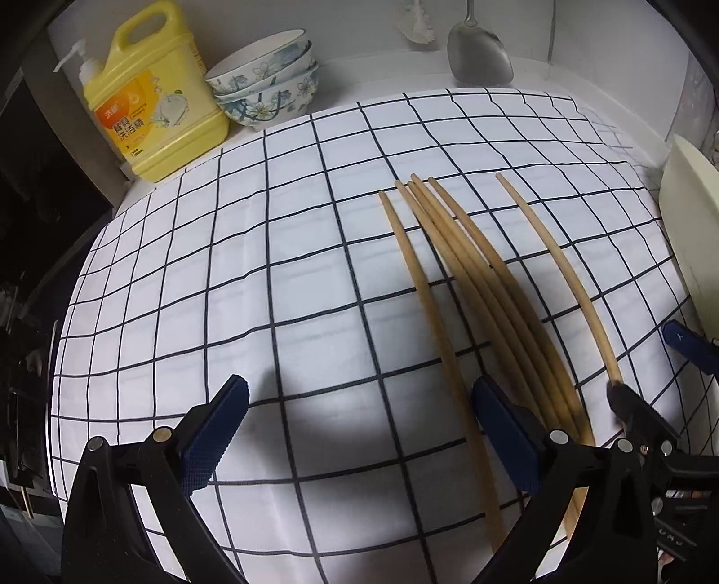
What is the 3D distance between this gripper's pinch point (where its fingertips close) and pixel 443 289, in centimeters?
5.9

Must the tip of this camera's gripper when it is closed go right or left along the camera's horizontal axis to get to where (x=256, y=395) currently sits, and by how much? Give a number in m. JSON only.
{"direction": "left", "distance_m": 0.051}

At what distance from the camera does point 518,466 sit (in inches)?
2.58

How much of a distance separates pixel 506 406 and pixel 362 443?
2.42 inches

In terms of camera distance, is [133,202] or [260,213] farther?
[133,202]

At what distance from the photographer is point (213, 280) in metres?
0.161

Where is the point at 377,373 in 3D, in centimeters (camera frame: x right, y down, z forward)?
(0.8, 3.3, 12.1)

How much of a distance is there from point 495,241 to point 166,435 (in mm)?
177

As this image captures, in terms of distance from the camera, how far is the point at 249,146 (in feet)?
0.703

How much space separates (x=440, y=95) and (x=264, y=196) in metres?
0.198

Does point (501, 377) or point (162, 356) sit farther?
point (162, 356)

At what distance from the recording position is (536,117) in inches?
7.85

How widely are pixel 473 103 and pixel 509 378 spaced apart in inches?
10.01

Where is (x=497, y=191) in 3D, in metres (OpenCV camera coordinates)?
(0.094, -0.075, 0.162)

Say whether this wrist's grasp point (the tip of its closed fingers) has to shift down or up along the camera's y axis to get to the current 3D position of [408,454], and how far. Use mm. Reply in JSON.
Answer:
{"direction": "down", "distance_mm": 31}

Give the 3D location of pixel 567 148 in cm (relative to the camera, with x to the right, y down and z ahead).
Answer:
(20.3, -14.8, 18.0)

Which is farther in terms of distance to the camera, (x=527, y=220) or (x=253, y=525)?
(x=527, y=220)

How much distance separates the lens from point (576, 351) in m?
0.108

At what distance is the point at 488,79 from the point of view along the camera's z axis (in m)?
0.227

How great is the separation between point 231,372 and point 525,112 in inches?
13.70

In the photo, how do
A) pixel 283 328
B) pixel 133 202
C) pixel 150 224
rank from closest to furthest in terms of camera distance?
pixel 283 328
pixel 150 224
pixel 133 202

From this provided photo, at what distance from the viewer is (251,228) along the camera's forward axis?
17.6 cm

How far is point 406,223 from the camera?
0.158m

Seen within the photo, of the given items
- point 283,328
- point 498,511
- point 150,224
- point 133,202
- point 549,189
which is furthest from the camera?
point 133,202

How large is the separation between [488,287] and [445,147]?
130 millimetres

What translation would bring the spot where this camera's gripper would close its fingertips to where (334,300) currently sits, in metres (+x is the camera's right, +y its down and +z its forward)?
(-0.013, -0.035, 0.011)

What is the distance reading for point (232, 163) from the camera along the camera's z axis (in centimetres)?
21.0
